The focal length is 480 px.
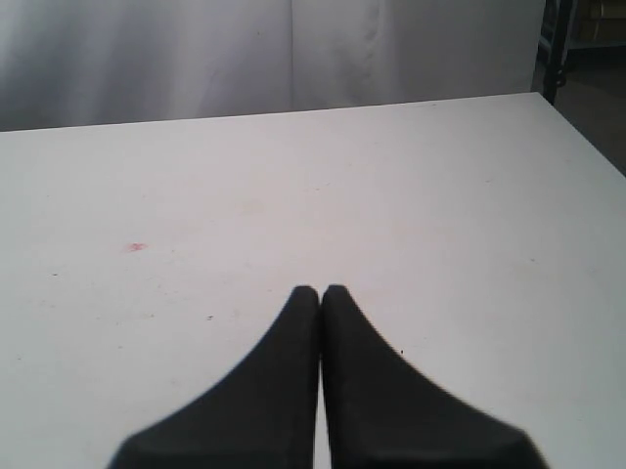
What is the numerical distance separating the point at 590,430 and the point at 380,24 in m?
0.635

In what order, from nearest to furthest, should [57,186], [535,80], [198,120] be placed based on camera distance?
[57,186] < [198,120] < [535,80]

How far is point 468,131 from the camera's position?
1.942 ft

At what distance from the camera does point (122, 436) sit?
0.295 metres

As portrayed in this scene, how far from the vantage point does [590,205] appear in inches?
17.77

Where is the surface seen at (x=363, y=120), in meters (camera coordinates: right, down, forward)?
(0.068, -0.124, 0.639)

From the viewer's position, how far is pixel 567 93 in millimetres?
2284

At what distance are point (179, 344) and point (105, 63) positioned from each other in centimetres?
60.7

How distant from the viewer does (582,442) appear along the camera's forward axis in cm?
27.2

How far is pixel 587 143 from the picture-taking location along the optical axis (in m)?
0.548

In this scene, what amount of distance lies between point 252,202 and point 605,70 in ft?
8.600

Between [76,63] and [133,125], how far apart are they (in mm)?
213

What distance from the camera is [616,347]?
1.056 ft

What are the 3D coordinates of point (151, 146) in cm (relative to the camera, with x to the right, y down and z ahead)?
(-20.5, -8.7, 61.8)

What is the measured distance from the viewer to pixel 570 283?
0.372 m

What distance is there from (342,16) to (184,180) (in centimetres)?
38.6

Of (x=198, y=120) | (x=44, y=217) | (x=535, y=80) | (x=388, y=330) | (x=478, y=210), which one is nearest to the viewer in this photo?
(x=388, y=330)

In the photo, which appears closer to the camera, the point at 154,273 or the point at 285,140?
the point at 154,273

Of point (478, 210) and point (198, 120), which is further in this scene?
point (198, 120)

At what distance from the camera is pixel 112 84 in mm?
808

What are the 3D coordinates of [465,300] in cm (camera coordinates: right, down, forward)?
(11.6, 6.5, 36.5)

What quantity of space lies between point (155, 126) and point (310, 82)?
270 mm
